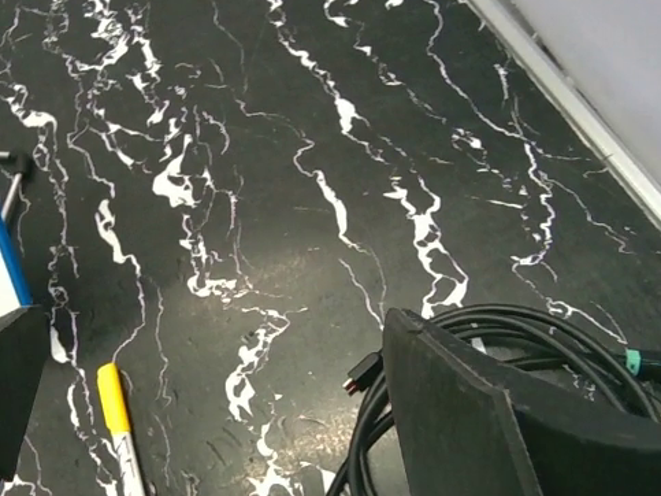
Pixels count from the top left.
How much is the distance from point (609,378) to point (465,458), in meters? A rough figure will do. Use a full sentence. The straight-line distance between point (609,378) and point (465,458) is 0.24 meters.
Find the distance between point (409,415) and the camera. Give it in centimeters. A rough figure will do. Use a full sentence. In camera coordinates, point (409,415) has a depth of 13 centimeters.
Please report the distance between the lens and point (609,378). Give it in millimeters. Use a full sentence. In camera coordinates, point (609,378) has a depth of 308 millimeters.
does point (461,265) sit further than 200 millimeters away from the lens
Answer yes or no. Yes
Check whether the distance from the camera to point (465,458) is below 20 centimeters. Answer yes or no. Yes
